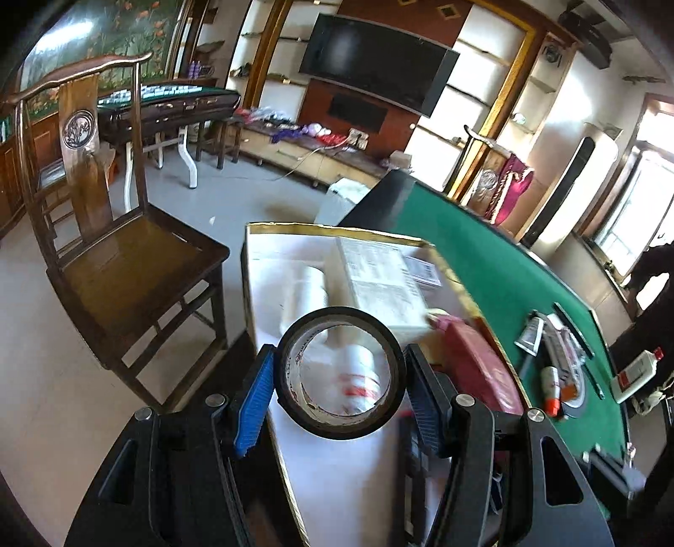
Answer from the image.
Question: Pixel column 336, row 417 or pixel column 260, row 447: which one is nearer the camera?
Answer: Pixel column 336, row 417

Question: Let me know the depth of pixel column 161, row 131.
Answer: 883 millimeters

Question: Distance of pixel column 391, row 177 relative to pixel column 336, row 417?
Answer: 575 millimeters

